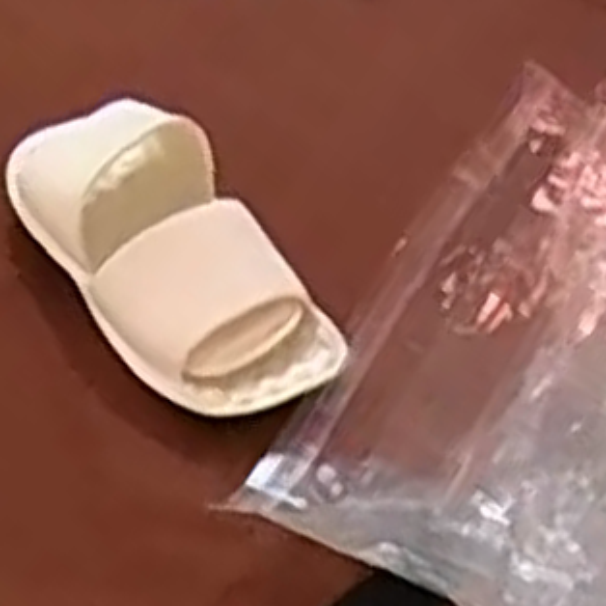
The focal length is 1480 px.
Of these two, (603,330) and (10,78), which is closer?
(603,330)

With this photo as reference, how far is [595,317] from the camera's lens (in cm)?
73.4

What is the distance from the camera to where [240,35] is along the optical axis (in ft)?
3.15

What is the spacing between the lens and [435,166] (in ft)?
2.90

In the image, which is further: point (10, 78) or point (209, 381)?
point (10, 78)

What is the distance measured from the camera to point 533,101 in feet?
2.32

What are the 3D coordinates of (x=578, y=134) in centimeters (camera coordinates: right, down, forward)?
(13.3, -8.2, 71.1)

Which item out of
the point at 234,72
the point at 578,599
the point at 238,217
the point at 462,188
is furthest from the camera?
the point at 234,72

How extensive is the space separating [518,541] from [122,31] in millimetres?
474

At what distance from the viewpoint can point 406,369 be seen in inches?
28.17

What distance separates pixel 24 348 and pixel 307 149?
218 millimetres

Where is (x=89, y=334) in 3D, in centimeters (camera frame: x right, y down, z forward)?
(-11.1, 1.6, 78.0)

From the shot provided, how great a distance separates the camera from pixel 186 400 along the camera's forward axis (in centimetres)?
74.1

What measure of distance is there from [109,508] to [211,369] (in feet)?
0.28

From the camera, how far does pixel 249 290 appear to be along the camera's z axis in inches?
29.86

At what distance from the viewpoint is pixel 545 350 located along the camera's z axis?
2.372ft

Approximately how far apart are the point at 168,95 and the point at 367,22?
0.482ft

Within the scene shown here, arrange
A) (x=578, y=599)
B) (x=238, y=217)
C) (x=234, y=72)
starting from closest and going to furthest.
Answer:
(x=578, y=599), (x=238, y=217), (x=234, y=72)

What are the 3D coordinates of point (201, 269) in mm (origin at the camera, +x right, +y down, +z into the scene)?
(-51, -17, 753)

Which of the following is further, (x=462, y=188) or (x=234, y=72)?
(x=234, y=72)

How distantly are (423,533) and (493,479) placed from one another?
0.07m

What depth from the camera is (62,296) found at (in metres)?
0.80

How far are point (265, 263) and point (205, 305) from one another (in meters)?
0.04
